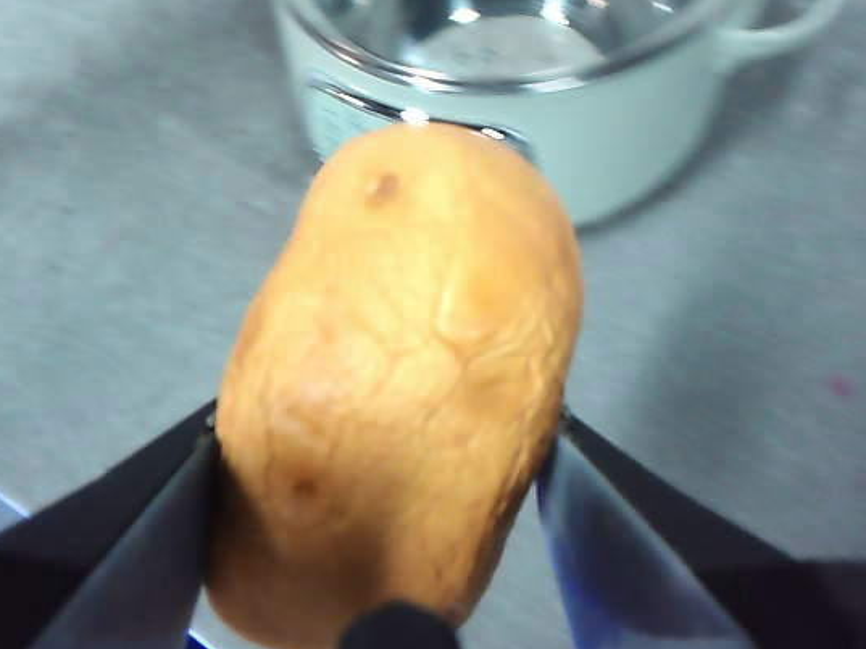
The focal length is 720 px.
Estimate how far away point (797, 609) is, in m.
0.063
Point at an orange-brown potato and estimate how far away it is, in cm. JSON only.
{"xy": [402, 378], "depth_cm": 9.5}
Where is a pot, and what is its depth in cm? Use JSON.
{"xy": [620, 118], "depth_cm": 32.4}
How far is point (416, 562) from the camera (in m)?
0.097
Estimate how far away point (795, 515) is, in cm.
33.4
